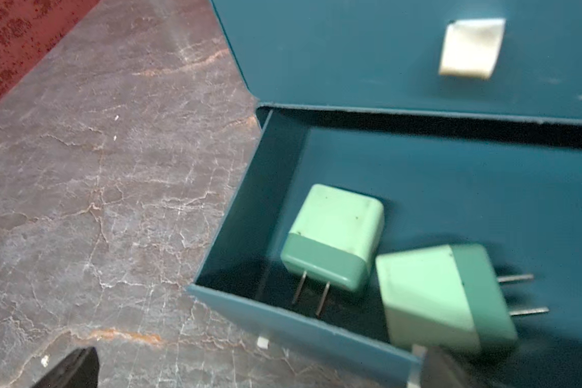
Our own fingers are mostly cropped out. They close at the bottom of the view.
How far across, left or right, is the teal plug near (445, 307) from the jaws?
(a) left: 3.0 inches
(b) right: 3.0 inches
b
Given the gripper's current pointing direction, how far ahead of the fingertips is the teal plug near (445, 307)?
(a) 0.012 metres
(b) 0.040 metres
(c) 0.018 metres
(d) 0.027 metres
b
